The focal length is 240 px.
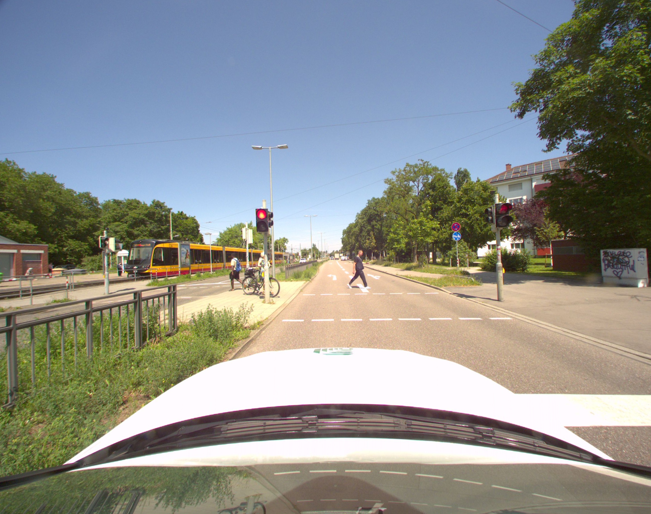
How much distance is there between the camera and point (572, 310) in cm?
604

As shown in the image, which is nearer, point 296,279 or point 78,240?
point 296,279

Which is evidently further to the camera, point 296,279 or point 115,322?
point 296,279

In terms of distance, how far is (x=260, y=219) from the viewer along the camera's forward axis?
301 inches

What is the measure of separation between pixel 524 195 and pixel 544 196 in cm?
4005

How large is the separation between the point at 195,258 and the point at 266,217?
22.8 metres

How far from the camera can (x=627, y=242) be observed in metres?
10.4

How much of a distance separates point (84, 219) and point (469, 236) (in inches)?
3494

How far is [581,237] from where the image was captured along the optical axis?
38.6 feet

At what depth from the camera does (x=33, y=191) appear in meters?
44.5

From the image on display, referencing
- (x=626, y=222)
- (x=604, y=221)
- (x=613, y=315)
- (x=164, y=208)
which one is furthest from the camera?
(x=164, y=208)

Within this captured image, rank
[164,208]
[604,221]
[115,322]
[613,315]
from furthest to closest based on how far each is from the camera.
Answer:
[164,208] > [604,221] > [613,315] > [115,322]

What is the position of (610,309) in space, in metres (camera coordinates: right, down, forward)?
(6.78, 1.29, 5.90)

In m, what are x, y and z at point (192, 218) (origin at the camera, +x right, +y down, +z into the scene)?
(-41.40, -11.14, 73.43)

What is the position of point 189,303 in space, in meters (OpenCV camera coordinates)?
(-4.68, 1.58, 8.11)

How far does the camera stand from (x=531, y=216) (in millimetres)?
26183

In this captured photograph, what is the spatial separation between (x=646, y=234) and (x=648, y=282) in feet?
8.96

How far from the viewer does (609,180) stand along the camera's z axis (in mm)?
10300

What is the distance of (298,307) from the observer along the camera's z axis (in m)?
7.46

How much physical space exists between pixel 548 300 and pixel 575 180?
9.73 m

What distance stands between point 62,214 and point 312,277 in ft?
250

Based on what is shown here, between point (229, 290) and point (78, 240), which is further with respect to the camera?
point (78, 240)

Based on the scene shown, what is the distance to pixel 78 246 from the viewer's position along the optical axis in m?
61.2
